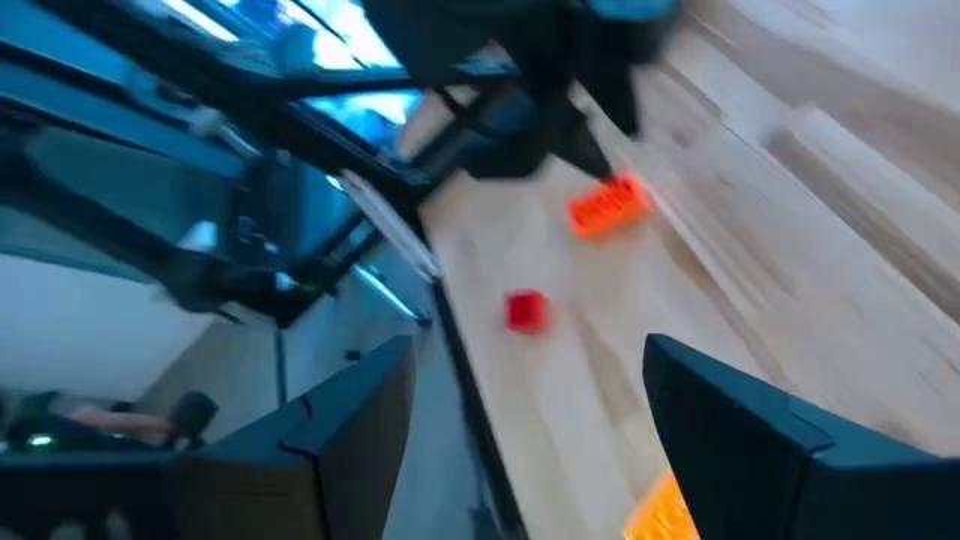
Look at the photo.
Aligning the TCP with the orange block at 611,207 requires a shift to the right.
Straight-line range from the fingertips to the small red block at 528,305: 12.9 inches.
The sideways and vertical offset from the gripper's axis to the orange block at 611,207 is 3.7 inches to the right and 1.6 inches down.
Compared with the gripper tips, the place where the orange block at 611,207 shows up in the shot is higher.
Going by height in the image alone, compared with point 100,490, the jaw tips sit higher.
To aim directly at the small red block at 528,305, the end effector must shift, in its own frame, down.
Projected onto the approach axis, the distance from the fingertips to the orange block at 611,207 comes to 12.5 inches.
